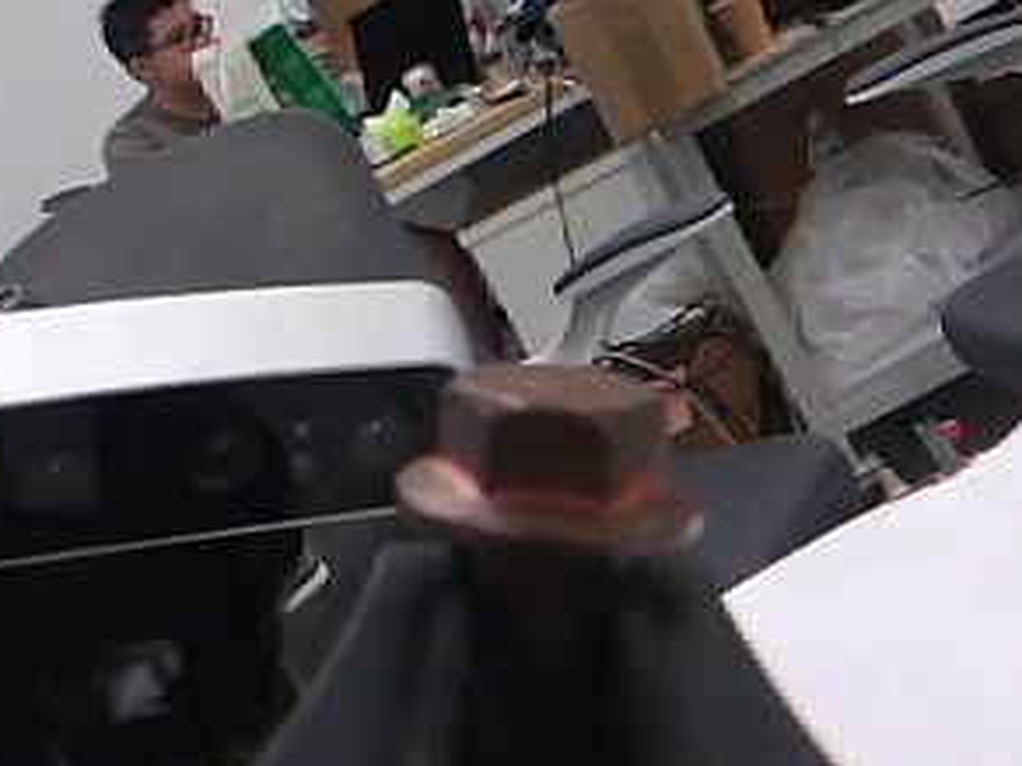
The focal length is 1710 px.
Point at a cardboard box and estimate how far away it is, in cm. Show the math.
Location: (635, 33)
Edges: (583, 78), (705, 17)
Span in pixels = √((705 - 583)² + (78 - 17)²) = 136 px
True span ≈ 19.3 cm
Distance = focal length × true span / span in pixels = 1710 × 19.3 / 136 = 242.7 cm
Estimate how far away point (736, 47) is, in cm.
255.8
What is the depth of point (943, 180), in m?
2.720
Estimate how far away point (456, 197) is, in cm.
320.8
